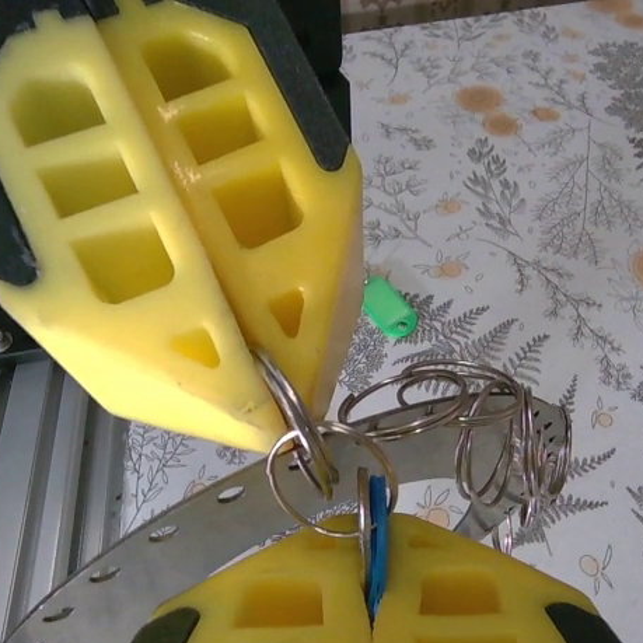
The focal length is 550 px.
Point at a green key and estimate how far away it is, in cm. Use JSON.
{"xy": [388, 307], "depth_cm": 31.8}
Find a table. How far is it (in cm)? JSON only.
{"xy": [640, 168], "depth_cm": 38.9}
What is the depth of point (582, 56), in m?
0.48
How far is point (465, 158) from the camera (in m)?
0.41
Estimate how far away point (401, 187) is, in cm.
39.0
